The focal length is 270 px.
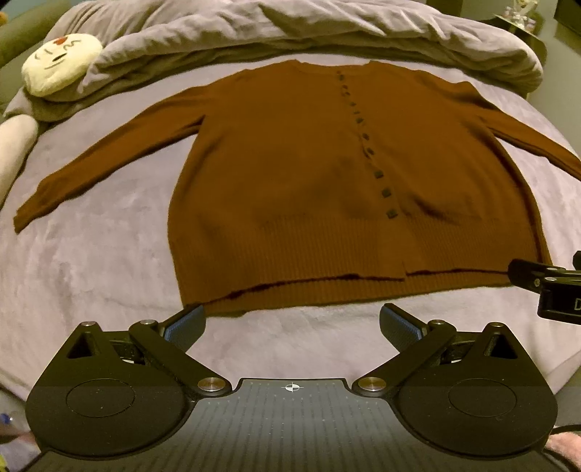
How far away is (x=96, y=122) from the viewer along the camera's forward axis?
1.526ft

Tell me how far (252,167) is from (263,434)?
30.5cm

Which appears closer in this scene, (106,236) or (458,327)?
(458,327)

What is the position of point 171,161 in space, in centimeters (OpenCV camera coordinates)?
(-17.3, -11.2, 35.0)

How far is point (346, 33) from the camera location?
0.540 meters

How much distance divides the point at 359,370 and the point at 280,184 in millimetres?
206

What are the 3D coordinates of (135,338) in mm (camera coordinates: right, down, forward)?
(-52, 33, 75)

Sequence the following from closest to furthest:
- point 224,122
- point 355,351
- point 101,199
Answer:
1. point 355,351
2. point 101,199
3. point 224,122

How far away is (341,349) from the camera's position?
8.38 inches

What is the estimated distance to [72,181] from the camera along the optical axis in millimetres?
337

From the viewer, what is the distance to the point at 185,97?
17.13 inches

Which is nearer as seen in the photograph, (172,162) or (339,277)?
(339,277)

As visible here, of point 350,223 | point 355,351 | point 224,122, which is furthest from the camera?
point 224,122

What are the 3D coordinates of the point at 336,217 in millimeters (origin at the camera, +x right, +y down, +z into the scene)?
(44, -22, 270)

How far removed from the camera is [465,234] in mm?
252

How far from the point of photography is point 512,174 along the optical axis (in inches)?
11.53

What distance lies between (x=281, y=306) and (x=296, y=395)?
17.3 cm

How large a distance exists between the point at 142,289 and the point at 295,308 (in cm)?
15.7

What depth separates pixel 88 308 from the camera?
22.9 cm

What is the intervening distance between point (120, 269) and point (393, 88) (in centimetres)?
53.6

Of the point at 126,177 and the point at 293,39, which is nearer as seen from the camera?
the point at 126,177

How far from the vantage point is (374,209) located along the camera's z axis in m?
0.274

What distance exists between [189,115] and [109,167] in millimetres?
159
